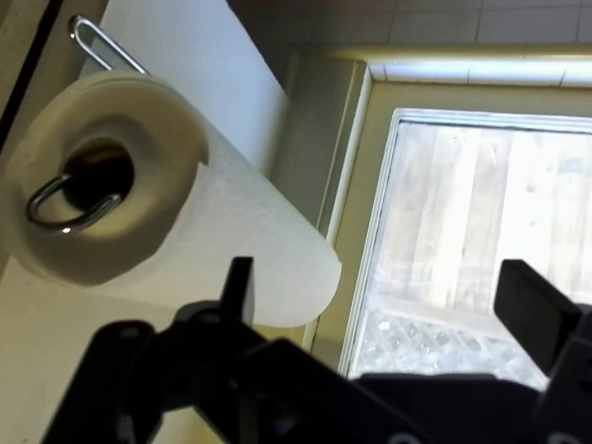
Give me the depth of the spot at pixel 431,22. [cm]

58.8 cm.

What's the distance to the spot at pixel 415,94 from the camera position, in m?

0.637 m.

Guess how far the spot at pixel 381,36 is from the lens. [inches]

23.9 in.

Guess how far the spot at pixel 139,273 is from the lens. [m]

0.204 m.

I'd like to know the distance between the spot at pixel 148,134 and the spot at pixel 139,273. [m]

0.076 m.

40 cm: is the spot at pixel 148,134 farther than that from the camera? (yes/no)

No.

